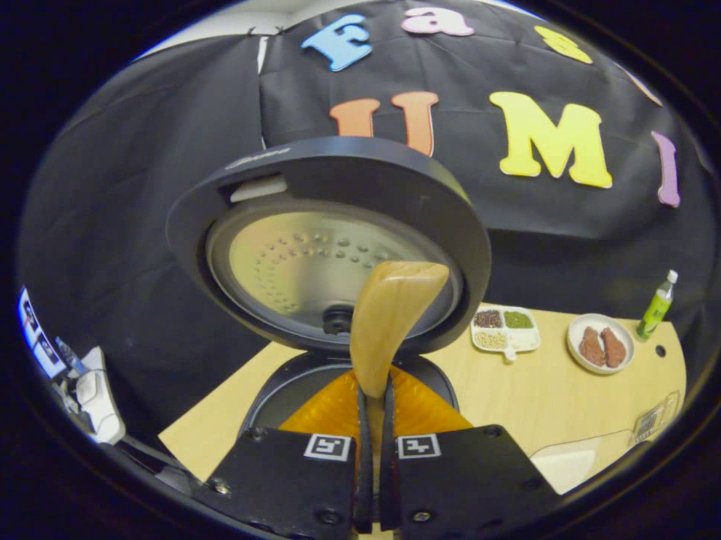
**Question:** Find the difference in distance from the camera, the divided dish at (x=505, y=328) versus the wooden spoon at (x=390, y=319).
A) 10.0 cm
B) 37.1 cm
C) 19.2 cm
D) 5.2 cm
**Answer:** B) 37.1 cm

**Question:** Find the difference in distance from the camera, the spot at (x=517, y=342) versus the table at (x=550, y=398).
A) 3.0 cm
B) 14.2 cm
C) 6.6 cm
**Answer:** B) 14.2 cm

**Question:** Find the difference in distance from the camera, the spot at (x=534, y=205) versus the spot at (x=432, y=325).
A) 32.8 cm
B) 16.9 cm
**Answer:** A) 32.8 cm

